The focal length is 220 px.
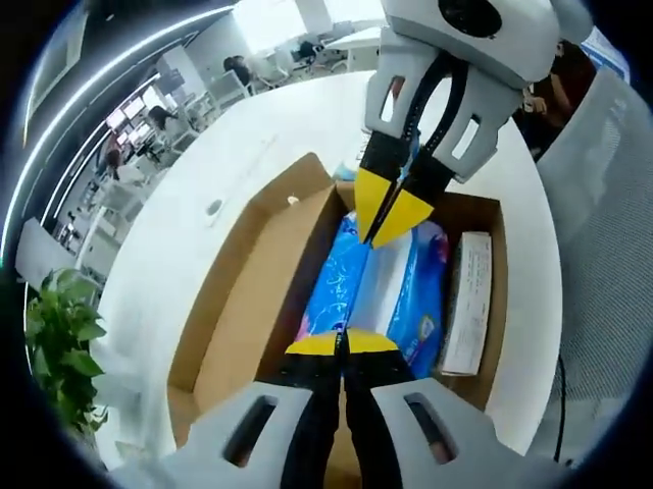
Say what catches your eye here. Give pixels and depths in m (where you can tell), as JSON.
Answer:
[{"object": "shoe box", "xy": [245, 306]}, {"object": "blue soft pack", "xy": [383, 291], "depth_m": 0.132}, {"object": "white carton", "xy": [464, 301], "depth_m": 0.137}]

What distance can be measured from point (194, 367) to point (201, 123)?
459.3 centimetres

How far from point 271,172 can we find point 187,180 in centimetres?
36.9

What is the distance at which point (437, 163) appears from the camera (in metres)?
0.10

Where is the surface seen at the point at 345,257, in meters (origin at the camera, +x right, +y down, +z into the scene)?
(0.007, 0.014, 0.151)

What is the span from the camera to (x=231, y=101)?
221.8cm

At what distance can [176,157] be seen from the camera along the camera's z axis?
75.49 inches

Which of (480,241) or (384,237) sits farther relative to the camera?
(480,241)

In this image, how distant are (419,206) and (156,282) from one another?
51.0 cm

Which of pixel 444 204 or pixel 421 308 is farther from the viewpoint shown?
pixel 444 204

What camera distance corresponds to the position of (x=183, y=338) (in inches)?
7.90

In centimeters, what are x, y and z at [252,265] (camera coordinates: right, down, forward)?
(-10.6, 3.6, 26.0)

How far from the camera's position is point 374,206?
123mm

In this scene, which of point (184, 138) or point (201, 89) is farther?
point (201, 89)

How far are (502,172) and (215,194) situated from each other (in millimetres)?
561

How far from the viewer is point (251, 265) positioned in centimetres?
26.3

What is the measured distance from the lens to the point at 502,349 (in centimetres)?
14.9

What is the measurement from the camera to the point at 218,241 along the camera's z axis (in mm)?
341
